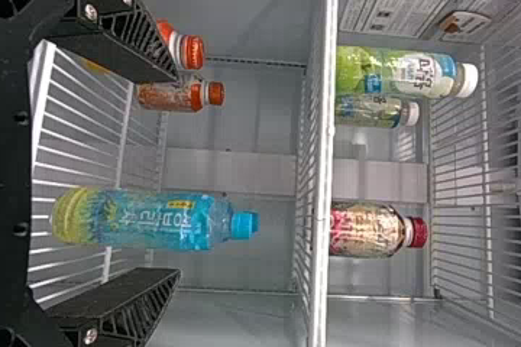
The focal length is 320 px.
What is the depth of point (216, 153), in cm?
64.8
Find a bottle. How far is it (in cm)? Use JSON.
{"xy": [135, 220], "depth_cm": 33.0}
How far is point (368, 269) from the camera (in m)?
0.649
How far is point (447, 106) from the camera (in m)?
0.656
